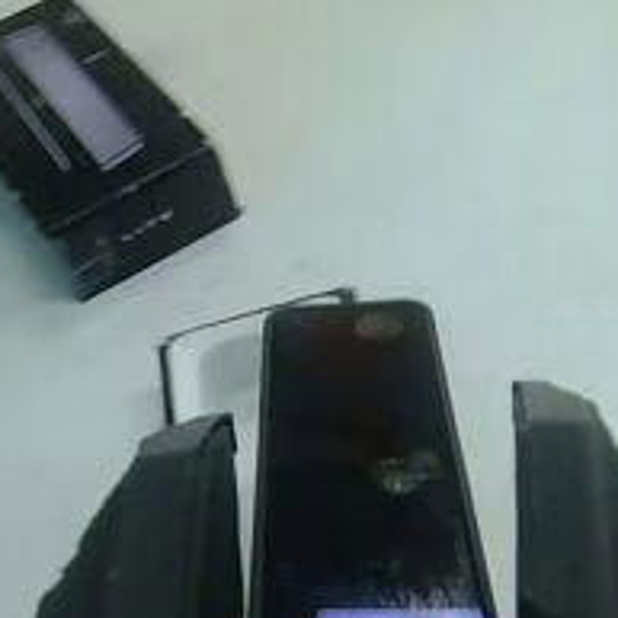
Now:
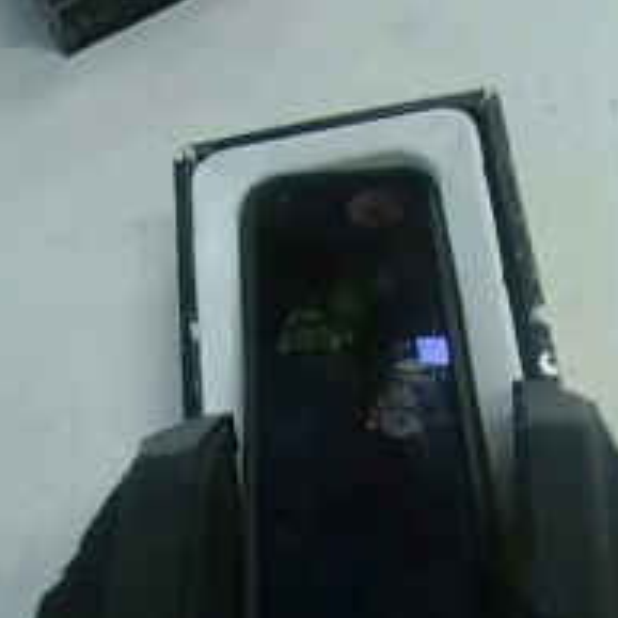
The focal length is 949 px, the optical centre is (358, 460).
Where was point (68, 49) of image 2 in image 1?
[83, 298]
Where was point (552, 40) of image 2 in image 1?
[396, 263]
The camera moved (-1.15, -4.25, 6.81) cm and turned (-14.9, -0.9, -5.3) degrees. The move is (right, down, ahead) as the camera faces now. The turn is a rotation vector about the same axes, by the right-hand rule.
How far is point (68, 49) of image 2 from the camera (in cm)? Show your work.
Match in image 1: (83, 298)
Lens distortion: small
Without the rotation = (83, 298) rotated by (14.9, 0.9, 5.3) degrees = (105, 0)
Shift in y = 0 − 49 = -49 px
Pixels from centre = 0 − 460 = -460 px
Depth = (focal length × move down − pixels from centre × move ahead) / shift = (949 × (-4.25) − (-460) × 6.81) / (-49) = (-4033.25 − (-3132.6)) / (-49) = -900.65 / (-49) = 18.4 cm
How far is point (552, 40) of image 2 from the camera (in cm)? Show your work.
Match in image 1: (396, 263)
Lens distortion: small
Without the rotation = (396, 263) rotated by (14.9, 0.9, 5.3) degrees = (447, -10)
Shift in x = 447 − 552 = -105 px
Pixels from centre = 447 − 358 = 89 px
Depth = (focal length × move right − pixels from centre × move ahead) / shift = (949 × (-1.15) − 89 × 6.81) / (-105) = (-1091.35 − 606.09) / (-105) = -1697.44 / (-105) = 16.2 cm
